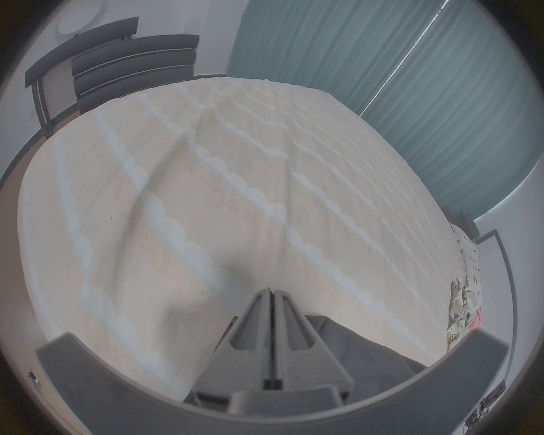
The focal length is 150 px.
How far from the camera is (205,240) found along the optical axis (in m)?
0.109

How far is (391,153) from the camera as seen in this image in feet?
1.955

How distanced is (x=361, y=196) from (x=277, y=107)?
27.3 centimetres

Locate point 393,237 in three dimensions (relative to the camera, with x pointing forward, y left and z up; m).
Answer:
(0.216, -0.220, -0.036)

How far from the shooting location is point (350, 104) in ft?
3.449

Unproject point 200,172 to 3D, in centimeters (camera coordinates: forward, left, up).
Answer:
(13.7, 7.1, 4.5)

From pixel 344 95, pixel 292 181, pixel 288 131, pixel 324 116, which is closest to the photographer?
pixel 292 181

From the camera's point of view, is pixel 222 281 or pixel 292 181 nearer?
pixel 222 281

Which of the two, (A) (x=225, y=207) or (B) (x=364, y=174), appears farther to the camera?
(B) (x=364, y=174)

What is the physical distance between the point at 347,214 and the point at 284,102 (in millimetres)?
354

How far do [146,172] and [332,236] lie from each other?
0.208 m

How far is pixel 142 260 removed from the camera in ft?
0.270

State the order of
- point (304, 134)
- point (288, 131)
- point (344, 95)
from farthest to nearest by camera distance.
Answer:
point (344, 95)
point (304, 134)
point (288, 131)

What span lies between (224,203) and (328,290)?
0.420ft

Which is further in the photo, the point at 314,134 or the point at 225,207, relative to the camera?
the point at 314,134

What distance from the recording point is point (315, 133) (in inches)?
11.52

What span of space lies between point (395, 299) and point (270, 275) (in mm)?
199

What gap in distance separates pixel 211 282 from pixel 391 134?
65.90 inches

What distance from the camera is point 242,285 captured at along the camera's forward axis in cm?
10.2

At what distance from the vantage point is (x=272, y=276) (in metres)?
0.114

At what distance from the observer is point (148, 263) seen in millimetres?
83

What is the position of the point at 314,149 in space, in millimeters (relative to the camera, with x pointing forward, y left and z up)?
(248, -79, 124)

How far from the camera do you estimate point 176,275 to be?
3.50 inches
